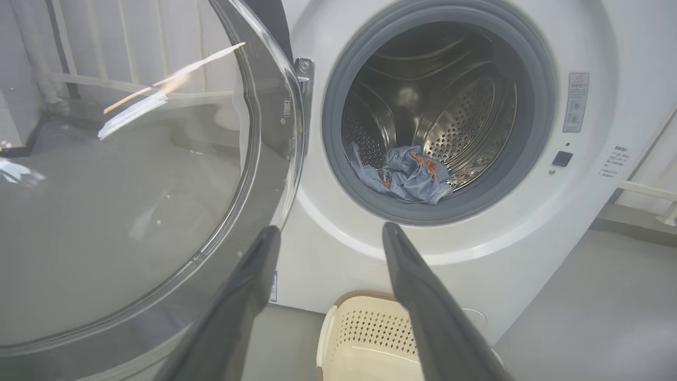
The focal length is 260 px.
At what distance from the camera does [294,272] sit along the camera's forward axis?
0.545 meters

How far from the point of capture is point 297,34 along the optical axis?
34.5cm

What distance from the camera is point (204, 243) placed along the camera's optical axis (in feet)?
0.945

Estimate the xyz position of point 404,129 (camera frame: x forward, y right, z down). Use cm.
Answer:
(73.6, 18.6, -21.4)

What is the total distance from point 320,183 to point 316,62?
0.628ft

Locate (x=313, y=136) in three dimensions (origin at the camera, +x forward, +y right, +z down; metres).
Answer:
(0.416, -0.042, -0.110)

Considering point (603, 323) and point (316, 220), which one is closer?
point (316, 220)

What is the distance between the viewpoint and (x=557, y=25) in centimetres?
30.8

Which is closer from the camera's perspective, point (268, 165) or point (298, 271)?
point (268, 165)

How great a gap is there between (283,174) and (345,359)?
0.469m

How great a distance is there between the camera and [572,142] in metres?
0.374

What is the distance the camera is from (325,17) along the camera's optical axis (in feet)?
1.104

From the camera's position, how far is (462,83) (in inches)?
26.12

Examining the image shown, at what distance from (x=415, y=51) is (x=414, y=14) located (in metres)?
0.359

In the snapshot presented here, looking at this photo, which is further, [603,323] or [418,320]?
[603,323]

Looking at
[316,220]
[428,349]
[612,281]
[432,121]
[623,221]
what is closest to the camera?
[428,349]

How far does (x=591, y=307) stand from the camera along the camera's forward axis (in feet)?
2.620

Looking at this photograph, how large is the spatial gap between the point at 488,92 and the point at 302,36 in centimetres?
55.4

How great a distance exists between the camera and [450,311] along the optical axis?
0.065m

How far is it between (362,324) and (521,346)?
43.4 centimetres

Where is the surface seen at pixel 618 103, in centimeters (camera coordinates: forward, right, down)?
(32.4, 37.3, -13.6)

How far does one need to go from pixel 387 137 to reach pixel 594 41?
48.1 cm

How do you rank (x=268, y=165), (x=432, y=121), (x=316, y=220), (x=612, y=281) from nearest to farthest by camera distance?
(x=268, y=165), (x=316, y=220), (x=432, y=121), (x=612, y=281)
